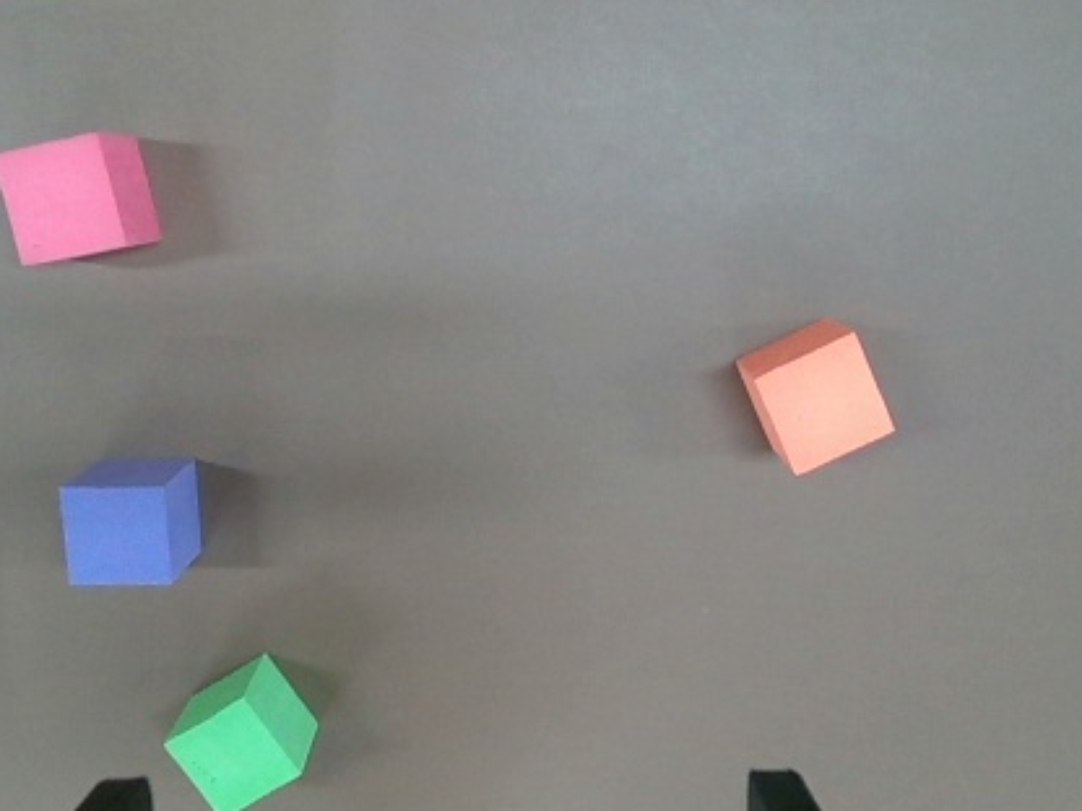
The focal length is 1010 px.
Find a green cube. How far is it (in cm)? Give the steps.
Position in the image: (243, 739)
Edges: (187, 778), (301, 697)
Size in pixels = sqrt((301 - 187)**2 + (778 - 697)**2) = 140 px
Real size ~ 8.3 cm
Distance from the camera = focal length * real size / size in pixels = 1010 * 8.3 / 140 = 59.9 cm
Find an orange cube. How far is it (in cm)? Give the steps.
Position in the image: (815, 396)
Edges: (760, 420), (870, 372)
Size in pixels = sqrt((870 - 760)**2 + (420 - 372)**2) = 120 px
Real size ~ 6.4 cm
Distance from the camera = focal length * real size / size in pixels = 1010 * 6.4 / 120 = 53.9 cm
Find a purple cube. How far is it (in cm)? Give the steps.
Position in the image: (131, 521)
Edges: (61, 522), (201, 522)
Size in pixels = 201 - 61 = 140 px
Real size ~ 7.8 cm
Distance from the camera = focal length * real size / size in pixels = 1010 * 7.8 / 140 = 56.3 cm
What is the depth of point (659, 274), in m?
0.594
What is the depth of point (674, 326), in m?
0.601
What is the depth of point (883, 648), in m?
0.649
